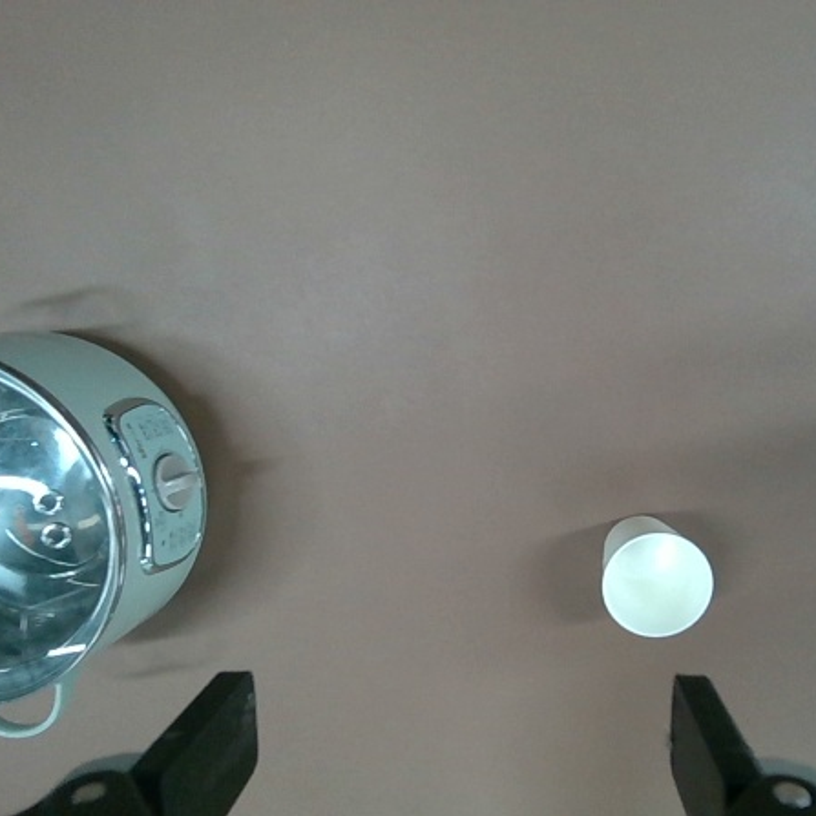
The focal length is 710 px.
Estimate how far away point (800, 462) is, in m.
0.559
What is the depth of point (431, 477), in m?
0.571
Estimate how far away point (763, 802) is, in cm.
10.3
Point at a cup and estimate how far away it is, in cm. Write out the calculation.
Position in the image: (658, 575)
Edge pixels: (603, 575), (712, 575)
Size in the image = 712 - 603 = 109 px
True size ~ 7.5 cm
Depth = focal length * true size / size in the image = 710 * 7.5 / 109 = 48.9 cm
